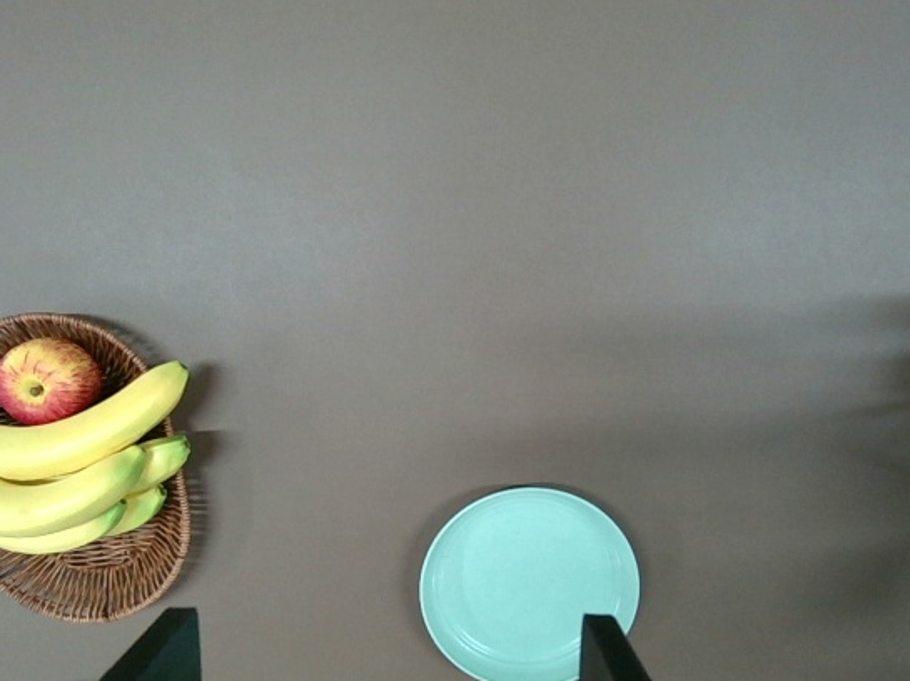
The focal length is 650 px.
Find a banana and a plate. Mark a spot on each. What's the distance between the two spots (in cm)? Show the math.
Banana: at (62, 448), depth ≈ 49.9 cm
Plate: at (533, 558), depth ≈ 59.9 cm
Gap in the image plane ≈ 39.5 cm
Depth gap = 59.9 − 49.9 = 10.0 cm
Straight-line distance = √(gap in the image plane² + depth gap²) = √(39.5² + 10.0²) = 40.7 cm
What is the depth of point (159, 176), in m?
0.543
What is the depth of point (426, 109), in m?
0.533
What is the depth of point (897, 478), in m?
0.589
